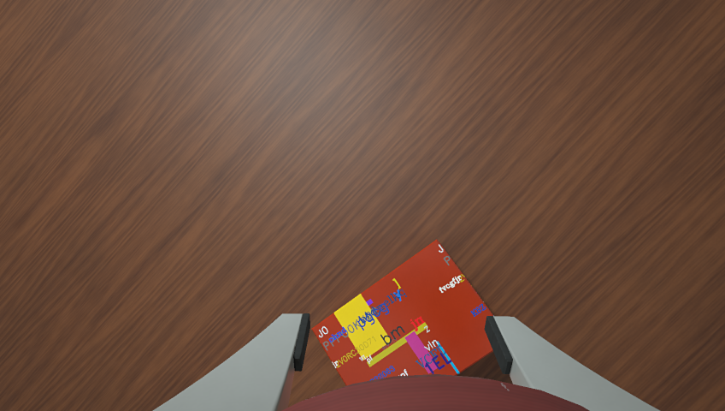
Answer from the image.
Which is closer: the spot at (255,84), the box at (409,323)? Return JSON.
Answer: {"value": "box at (409,323)"}
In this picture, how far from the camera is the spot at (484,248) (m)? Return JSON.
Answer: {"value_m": 0.239}
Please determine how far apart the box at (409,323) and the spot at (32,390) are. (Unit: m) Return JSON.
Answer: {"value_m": 0.319}
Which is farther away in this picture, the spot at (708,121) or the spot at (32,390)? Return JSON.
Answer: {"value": "spot at (32,390)"}
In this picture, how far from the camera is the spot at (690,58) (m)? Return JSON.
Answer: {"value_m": 0.226}
